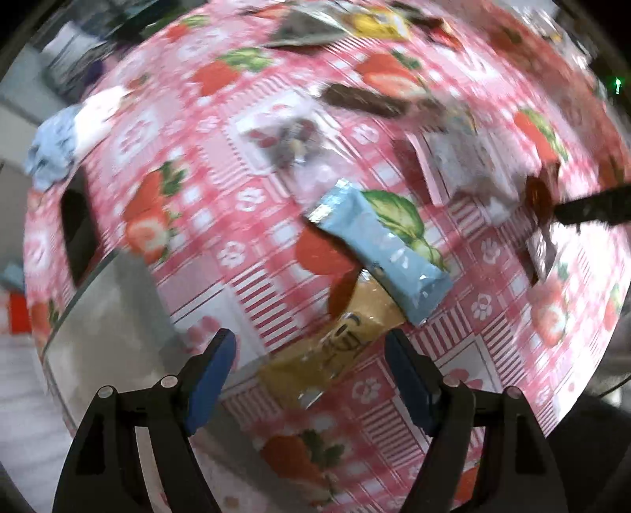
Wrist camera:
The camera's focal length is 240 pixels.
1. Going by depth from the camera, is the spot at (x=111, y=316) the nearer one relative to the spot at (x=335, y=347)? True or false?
false
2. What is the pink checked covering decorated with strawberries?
A tablecloth
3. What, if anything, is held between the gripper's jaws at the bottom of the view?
Nothing; the jaws are open and empty
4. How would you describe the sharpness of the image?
Somewhat soft and blurry
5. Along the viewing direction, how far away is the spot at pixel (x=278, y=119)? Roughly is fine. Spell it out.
seven inches
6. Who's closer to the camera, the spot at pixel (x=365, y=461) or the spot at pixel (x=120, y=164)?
the spot at pixel (x=365, y=461)
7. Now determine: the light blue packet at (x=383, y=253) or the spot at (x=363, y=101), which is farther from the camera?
the spot at (x=363, y=101)
